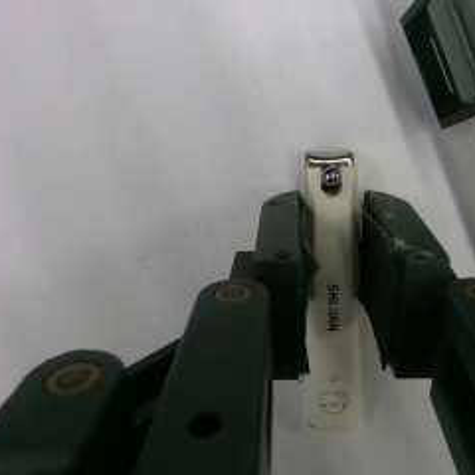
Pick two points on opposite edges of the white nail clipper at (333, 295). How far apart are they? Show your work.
True size ≈ 6.1 cm
Endpoints: (333, 153), (333, 432)
Apparent size = 432 - 153 = 279 px
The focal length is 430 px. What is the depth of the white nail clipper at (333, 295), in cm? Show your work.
Depth = focal length × true size / apparent size = 430 × 6.1 / 279 = 9.4 cm
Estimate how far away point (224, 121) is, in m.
0.105
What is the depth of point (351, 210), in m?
0.089
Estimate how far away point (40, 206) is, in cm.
10.7
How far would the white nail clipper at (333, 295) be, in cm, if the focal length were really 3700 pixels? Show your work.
Depth = focal length × true size / apparent size = 3700 × 6.1 / 279 = 80.9 cm
